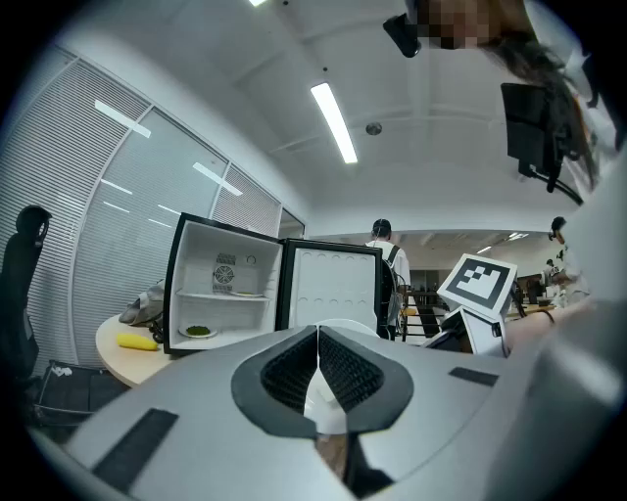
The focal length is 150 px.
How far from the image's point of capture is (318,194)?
3393 millimetres

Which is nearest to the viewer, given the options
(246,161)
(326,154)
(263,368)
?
(263,368)

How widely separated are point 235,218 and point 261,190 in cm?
66.4

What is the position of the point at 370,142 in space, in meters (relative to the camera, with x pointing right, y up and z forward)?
(0.975, 1.934, 2.185)

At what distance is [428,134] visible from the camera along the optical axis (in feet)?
5.607

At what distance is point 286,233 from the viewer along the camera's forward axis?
119.77 inches

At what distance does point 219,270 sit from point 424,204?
3.076 metres

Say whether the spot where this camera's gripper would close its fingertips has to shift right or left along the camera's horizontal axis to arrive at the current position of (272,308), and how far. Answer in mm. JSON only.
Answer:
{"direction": "left", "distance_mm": 180}

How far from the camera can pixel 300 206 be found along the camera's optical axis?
298.5 centimetres

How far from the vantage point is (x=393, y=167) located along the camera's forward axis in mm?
2631

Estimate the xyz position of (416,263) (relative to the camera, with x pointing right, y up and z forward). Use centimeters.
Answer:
(258.1, -31.9, 334.8)

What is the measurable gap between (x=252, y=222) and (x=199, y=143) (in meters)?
1.199

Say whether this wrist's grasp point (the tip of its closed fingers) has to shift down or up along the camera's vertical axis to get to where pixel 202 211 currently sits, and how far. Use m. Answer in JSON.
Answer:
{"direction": "up", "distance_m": 0.474}

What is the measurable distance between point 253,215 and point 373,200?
223.8 centimetres

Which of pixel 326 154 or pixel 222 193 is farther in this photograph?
pixel 326 154

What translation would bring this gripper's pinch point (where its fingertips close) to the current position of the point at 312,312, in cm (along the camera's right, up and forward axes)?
(-2.2, -18.2, 43.1)

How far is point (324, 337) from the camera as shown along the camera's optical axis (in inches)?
3.75

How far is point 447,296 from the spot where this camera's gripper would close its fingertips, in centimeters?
12.1

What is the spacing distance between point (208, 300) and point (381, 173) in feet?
11.162

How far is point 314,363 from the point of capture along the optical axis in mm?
97

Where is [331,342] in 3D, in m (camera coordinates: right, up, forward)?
(0.011, -0.061, 0.089)

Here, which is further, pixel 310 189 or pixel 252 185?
pixel 310 189

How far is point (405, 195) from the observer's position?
8.082ft

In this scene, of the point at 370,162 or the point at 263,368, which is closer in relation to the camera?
the point at 263,368

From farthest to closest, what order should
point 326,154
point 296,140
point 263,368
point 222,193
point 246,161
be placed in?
point 326,154
point 296,140
point 246,161
point 222,193
point 263,368

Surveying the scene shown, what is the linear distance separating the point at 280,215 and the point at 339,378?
2.592m

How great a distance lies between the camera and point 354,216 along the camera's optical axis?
9.432ft
